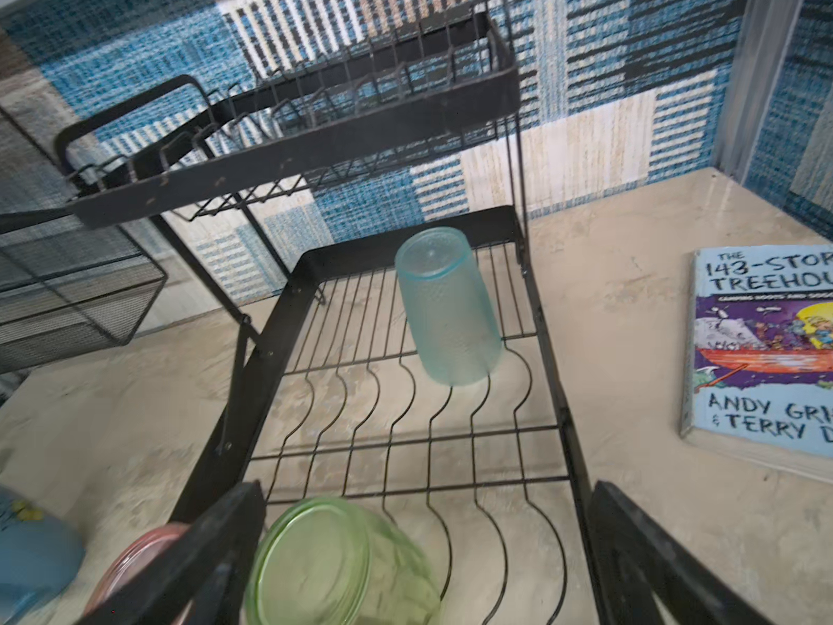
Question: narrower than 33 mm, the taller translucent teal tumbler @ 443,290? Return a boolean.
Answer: False

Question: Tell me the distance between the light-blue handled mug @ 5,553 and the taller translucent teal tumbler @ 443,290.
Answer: ~395 mm

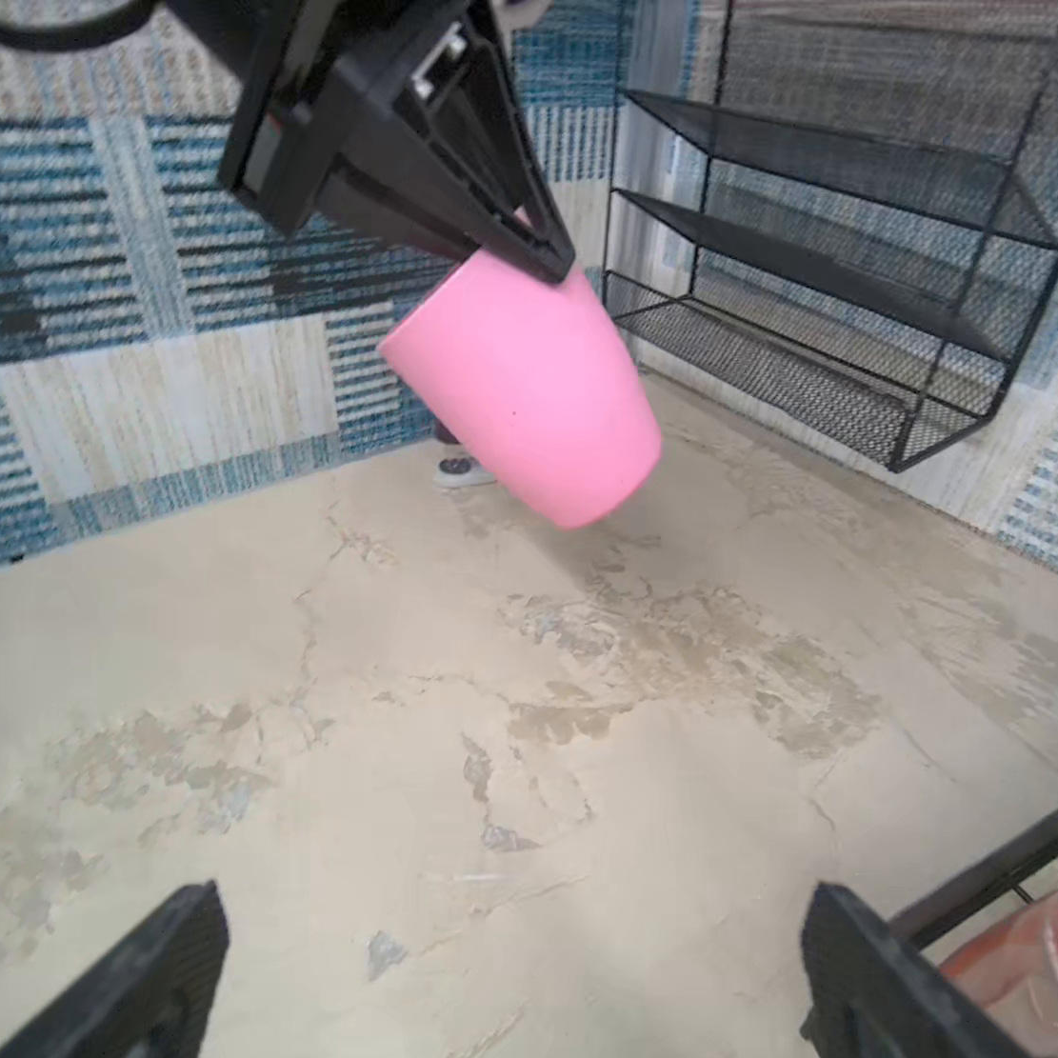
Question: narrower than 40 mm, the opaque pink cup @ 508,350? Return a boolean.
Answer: False

